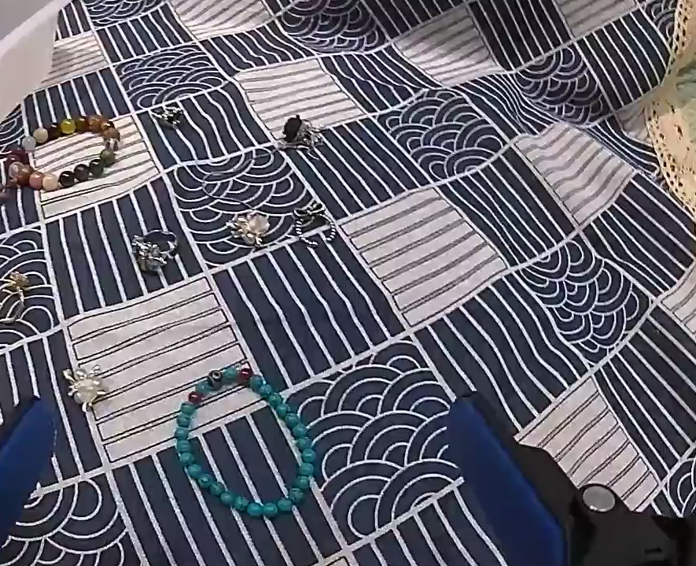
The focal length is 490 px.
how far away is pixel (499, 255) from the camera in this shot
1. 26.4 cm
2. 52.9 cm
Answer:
1
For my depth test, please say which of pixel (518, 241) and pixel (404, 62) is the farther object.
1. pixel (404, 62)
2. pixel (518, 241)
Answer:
1
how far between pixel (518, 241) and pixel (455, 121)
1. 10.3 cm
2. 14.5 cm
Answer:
1
